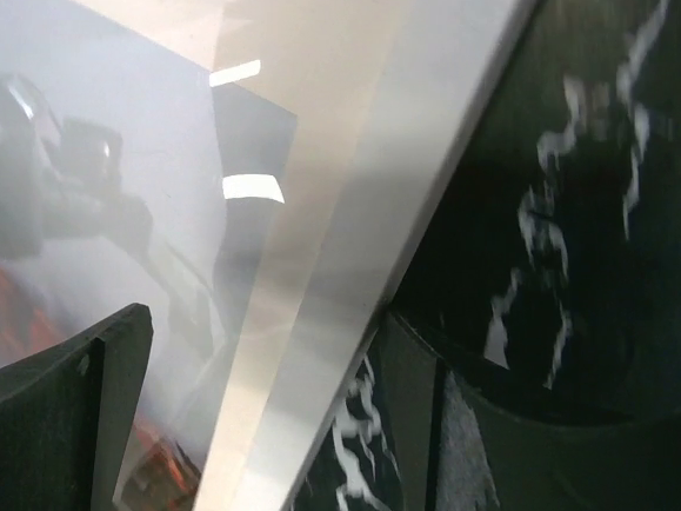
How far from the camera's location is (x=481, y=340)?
0.14 metres

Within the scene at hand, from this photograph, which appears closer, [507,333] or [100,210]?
[507,333]

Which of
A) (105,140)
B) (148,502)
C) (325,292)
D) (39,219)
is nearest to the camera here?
(325,292)

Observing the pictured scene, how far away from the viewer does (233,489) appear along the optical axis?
0.23 metres

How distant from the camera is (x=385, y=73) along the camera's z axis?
0.13 meters

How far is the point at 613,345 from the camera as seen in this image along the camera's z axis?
4.93 inches

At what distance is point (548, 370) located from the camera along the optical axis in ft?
0.45

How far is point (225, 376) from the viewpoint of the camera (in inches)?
8.01

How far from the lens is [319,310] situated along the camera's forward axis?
16.5cm

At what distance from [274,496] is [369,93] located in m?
0.17

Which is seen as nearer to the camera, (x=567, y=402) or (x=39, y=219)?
(x=567, y=402)

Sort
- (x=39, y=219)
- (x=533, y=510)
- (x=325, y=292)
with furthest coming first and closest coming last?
(x=39, y=219) > (x=325, y=292) > (x=533, y=510)

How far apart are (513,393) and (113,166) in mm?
170

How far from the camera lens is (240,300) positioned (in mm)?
183

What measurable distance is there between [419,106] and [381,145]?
0.01 metres

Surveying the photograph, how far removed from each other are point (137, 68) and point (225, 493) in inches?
7.43

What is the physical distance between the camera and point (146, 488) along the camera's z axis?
0.28 m

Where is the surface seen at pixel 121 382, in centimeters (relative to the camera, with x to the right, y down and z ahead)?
(-5.3, 3.1, 11.9)

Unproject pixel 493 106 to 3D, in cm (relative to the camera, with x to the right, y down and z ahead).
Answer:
(3.4, -3.4, 11.9)

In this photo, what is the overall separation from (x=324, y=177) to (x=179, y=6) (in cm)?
6.9

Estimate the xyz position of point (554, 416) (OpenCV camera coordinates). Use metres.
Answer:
(0.028, 0.021, 0.069)

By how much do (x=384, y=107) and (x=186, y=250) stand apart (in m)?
0.10

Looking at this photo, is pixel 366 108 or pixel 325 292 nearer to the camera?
pixel 366 108
